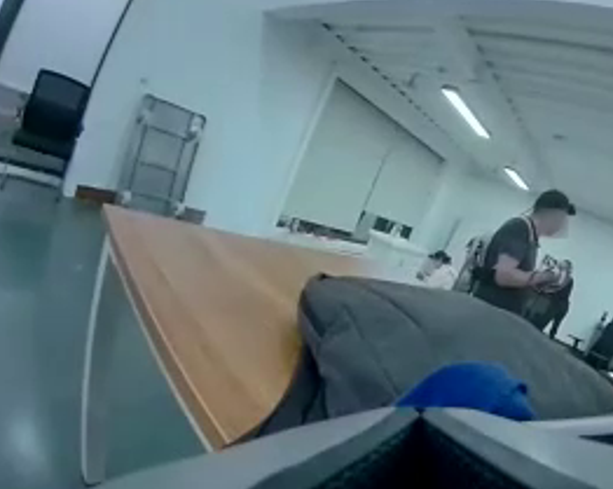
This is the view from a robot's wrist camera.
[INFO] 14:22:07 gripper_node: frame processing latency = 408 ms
### Compute the depth of the backpack at (384,333) in camera coordinates. Answer in m. Just the number.
0.30

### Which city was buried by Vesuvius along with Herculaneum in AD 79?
Pompeii was buried by the eruption of Mount Vesuvius.

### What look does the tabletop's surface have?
Light brown wood

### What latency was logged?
The logged frame processing latency was 408 ms.

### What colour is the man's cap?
The man's cap is black.

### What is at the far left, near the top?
A black office chair

### Is pixel (183,43) farther from the camera than pixel (118,431), or is it the other way around?
pixel (183,43)

### Let me know the depth of pixel (600,47). Answer in m. Just the number.
1.68

